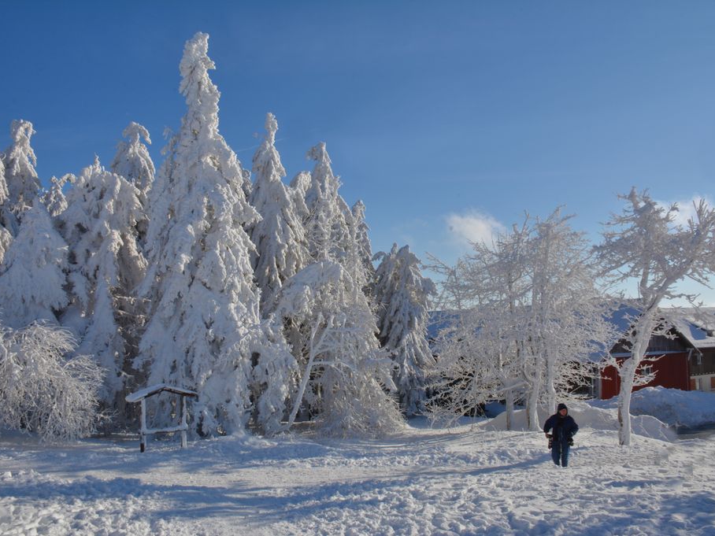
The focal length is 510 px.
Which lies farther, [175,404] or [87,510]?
[175,404]

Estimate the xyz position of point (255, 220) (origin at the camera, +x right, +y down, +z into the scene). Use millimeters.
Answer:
(-4253, -1966, 20935)

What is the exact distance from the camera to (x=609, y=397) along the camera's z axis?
37.6 meters

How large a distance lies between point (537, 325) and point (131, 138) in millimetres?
23671

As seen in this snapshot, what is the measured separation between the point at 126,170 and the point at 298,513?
78.3 feet

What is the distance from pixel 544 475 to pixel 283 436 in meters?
10.9

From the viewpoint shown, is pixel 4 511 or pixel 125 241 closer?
pixel 4 511

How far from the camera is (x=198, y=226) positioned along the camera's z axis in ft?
62.5

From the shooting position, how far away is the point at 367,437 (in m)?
21.6

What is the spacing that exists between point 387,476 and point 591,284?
12229 mm

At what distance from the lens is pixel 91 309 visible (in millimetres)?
23128

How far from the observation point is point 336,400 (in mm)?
22279

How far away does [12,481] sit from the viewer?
9.96 meters

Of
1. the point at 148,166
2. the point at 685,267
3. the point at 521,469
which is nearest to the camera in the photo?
the point at 521,469

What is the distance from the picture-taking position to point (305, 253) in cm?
2674

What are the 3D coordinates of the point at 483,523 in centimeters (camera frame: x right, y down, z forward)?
(205, 416, 826)

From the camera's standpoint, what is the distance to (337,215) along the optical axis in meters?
28.1

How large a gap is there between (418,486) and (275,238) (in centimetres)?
1604

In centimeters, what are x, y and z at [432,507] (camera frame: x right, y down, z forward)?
(135, 431, 913)

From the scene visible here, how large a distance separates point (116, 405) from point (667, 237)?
22.3 metres

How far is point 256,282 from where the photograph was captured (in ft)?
83.7

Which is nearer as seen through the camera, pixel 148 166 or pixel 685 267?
pixel 685 267

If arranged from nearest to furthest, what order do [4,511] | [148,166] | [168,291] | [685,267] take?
[4,511] < [685,267] < [168,291] < [148,166]
